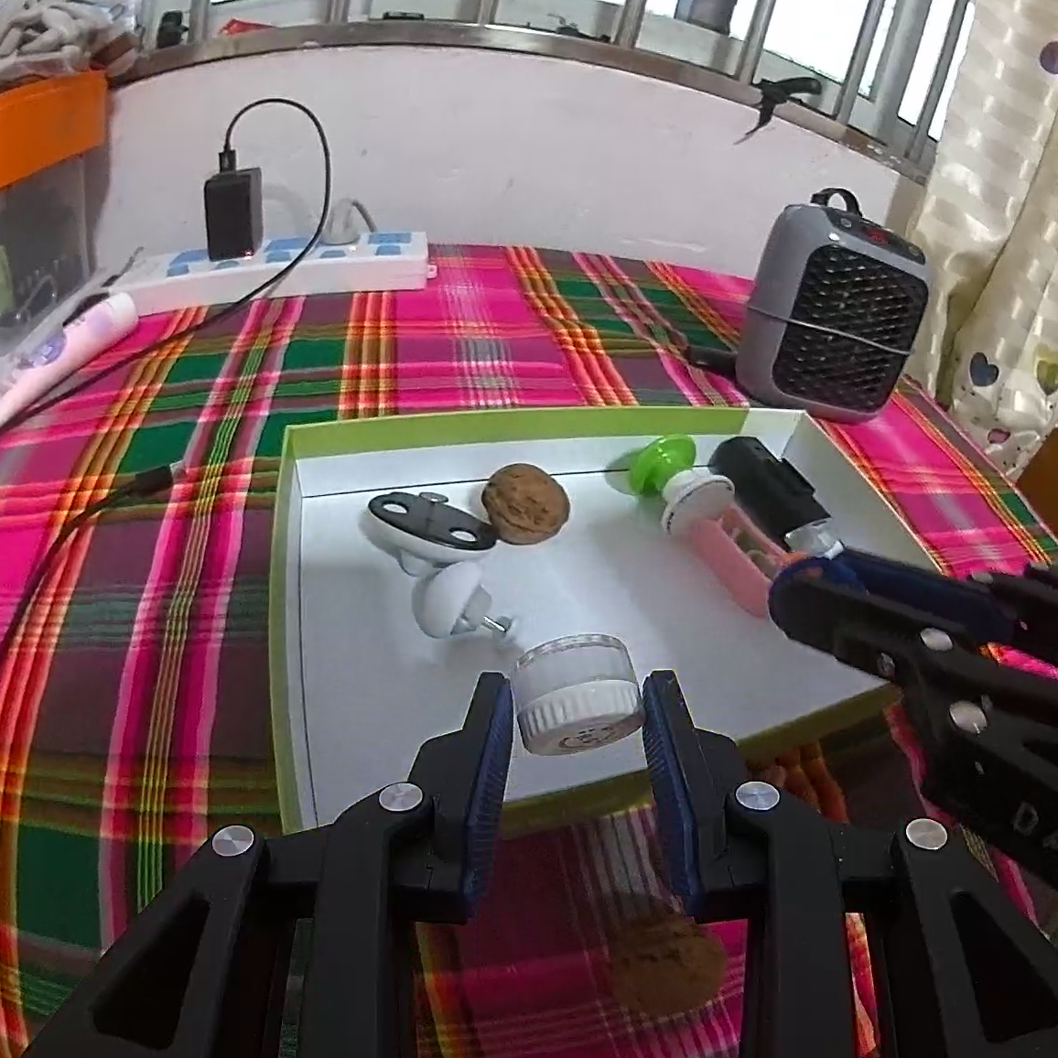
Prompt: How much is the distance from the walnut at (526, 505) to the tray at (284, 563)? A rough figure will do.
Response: 8 centimetres

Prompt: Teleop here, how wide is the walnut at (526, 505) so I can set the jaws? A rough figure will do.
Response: 3 centimetres

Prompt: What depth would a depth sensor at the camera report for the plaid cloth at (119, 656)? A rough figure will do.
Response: 14 centimetres

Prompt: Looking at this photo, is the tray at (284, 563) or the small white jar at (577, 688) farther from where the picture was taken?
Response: The tray

